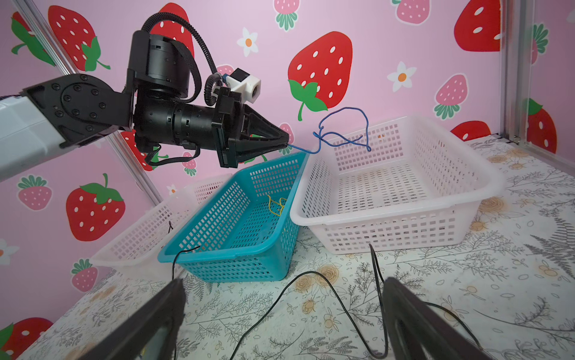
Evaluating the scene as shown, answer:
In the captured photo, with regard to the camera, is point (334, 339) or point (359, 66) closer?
point (334, 339)

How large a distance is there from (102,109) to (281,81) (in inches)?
17.61

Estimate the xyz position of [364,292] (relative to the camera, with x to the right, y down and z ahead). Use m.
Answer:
(0.112, 0.153, 0.280)

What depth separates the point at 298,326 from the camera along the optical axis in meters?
0.277

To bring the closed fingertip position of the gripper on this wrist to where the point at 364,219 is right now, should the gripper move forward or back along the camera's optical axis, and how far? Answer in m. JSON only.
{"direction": "forward", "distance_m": 0.158}

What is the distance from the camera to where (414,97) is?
1.688 feet

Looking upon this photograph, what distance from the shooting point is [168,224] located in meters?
0.677

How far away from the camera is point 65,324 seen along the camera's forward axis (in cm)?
49.7

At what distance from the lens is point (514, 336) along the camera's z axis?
0.629 ft

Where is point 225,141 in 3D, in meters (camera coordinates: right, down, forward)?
(-0.078, -0.042, 0.267)

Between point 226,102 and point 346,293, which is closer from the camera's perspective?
point 226,102

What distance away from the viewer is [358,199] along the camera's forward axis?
451 mm

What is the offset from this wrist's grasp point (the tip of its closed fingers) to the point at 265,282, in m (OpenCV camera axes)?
(-0.032, 0.130, 0.268)

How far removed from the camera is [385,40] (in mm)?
481

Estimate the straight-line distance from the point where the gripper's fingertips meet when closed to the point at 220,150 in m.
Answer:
0.217

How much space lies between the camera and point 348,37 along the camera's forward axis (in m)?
0.497

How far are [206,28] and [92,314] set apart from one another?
752 mm

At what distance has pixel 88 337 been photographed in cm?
42.5

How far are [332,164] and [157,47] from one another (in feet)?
1.484

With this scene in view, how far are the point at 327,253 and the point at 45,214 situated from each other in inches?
32.16

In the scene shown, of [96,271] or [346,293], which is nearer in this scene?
[346,293]

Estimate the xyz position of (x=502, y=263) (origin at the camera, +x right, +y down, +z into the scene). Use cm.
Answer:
(26.7, 10.1, 24.5)

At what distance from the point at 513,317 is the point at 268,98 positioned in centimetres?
60.7

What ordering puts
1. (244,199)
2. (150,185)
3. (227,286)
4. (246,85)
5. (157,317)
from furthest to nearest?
(150,185)
(244,199)
(227,286)
(246,85)
(157,317)

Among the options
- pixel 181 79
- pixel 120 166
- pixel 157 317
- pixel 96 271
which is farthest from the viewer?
pixel 120 166

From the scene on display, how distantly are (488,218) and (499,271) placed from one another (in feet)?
0.301

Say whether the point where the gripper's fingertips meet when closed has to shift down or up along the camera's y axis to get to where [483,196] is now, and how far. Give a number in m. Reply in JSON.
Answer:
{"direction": "up", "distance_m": 0.030}
